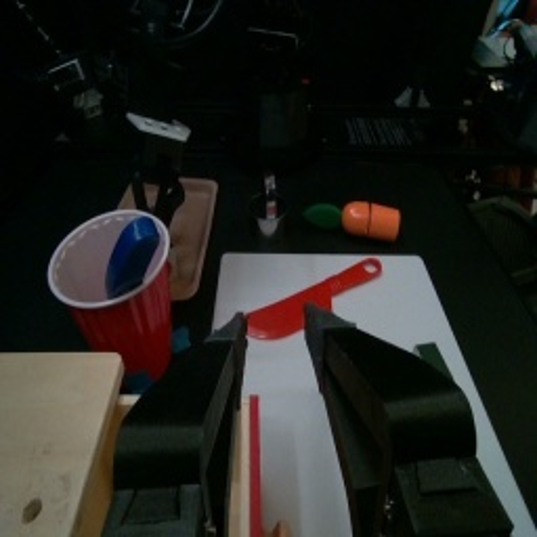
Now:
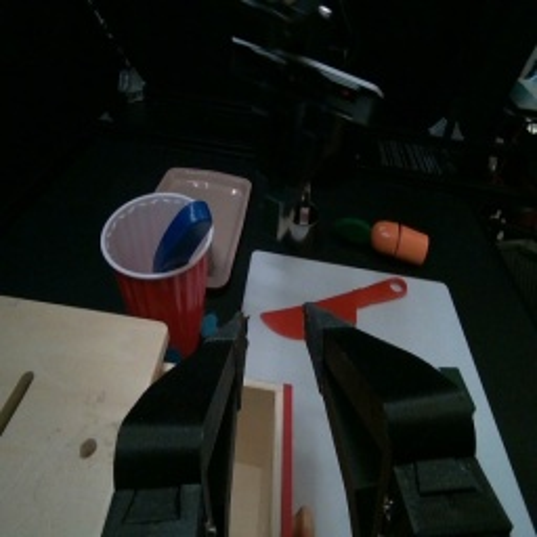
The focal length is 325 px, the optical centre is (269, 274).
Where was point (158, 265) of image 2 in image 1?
[110, 290]
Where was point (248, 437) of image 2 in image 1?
hidden
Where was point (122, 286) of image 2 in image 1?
[76, 318]
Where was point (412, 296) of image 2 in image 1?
[387, 275]
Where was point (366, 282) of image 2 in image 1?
[339, 267]
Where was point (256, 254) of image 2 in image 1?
[226, 257]
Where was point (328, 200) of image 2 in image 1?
[297, 189]
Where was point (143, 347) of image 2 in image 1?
[94, 383]
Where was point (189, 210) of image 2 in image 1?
[133, 229]
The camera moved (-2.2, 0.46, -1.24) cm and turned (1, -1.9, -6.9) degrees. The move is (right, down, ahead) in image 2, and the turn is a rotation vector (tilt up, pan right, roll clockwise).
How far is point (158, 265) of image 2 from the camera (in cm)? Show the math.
In image 1: (110, 290)
Lens distortion: small
With the camera's turn undone = (110, 290) rotated by (-1, 1.9, 6.9) degrees = (122, 277)
Disparity in x = 122 - 158 = -36 px
Pixels from centre = 122 - 269 = -147 px
Depth = (focal length * move right - pixels from centre * move ahead) / disparity = (325 * (-2.2) - (-147) * (-1.24)) / (-36) = (-715 - 182.28) / (-36) = -897.28 / (-36) = 24.9 cm
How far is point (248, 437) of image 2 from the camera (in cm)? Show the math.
In image 1: hidden, so can't triangulate
Depth: about 23.7 cm
